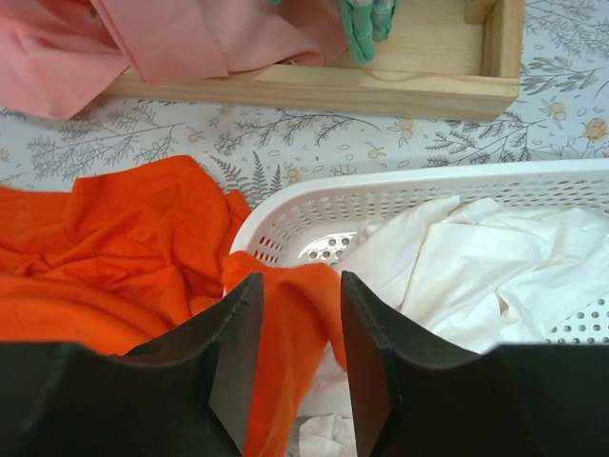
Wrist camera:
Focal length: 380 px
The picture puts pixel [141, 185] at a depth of 36.3 centimetres.
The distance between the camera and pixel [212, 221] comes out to 33.8 centimetres.
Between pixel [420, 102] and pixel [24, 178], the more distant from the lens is pixel [24, 178].
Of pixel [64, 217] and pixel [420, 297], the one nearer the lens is pixel [420, 297].
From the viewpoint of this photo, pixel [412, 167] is 34.8 centimetres away.
